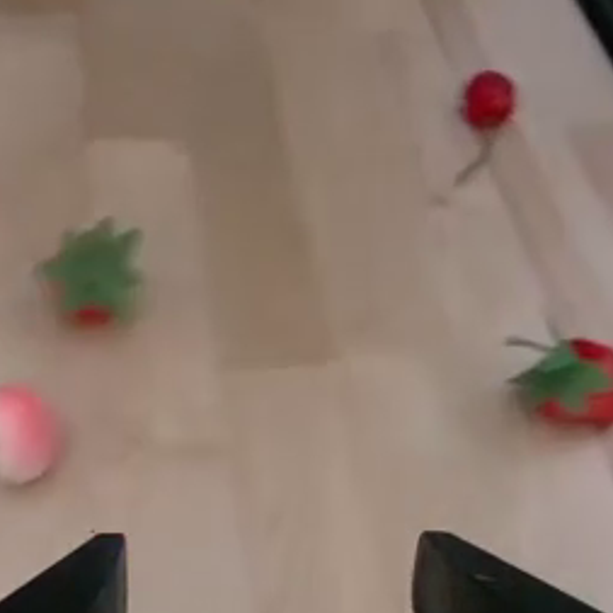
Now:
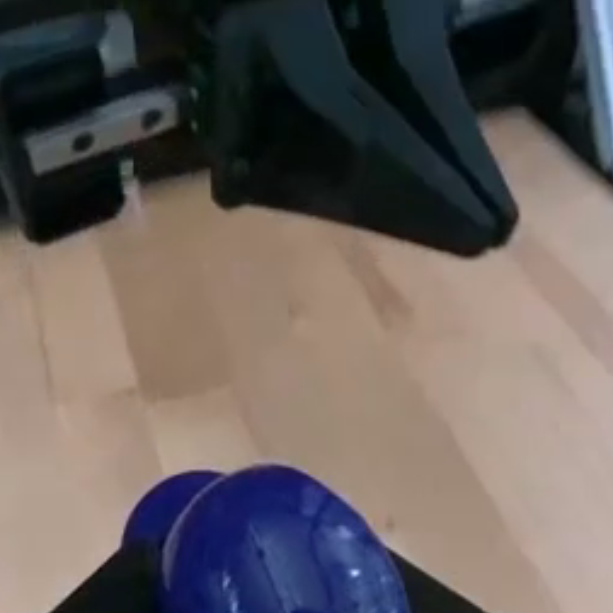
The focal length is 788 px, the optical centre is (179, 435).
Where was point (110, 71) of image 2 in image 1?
out of view
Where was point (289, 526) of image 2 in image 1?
moved
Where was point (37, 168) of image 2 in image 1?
out of view
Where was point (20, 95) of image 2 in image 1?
out of view
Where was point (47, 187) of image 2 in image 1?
out of view
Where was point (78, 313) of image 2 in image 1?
out of view
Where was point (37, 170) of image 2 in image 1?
out of view
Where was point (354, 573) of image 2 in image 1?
on the gripper
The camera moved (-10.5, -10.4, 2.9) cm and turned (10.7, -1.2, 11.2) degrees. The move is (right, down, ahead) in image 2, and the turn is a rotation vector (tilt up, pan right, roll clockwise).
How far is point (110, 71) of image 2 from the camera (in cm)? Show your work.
Same point in image 1: out of view, so can't triangulate
Depth ≈ 21.7 cm
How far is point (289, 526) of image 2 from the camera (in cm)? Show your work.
Same point in image 1: it moved, so can't triangulate
Depth ≈ 7.8 cm
